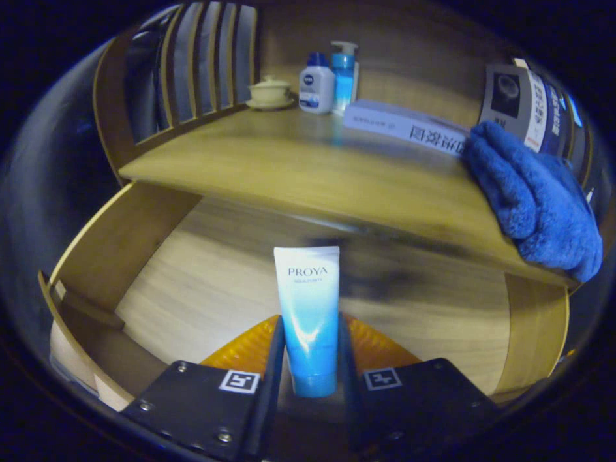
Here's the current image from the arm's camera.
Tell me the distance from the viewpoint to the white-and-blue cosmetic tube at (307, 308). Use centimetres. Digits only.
12.2

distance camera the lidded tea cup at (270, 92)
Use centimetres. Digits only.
27.9

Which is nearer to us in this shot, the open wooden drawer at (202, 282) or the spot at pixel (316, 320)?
spot at pixel (316, 320)

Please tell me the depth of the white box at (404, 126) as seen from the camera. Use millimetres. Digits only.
207

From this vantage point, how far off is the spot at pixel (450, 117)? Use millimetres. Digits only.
279

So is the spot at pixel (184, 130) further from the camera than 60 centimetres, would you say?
no

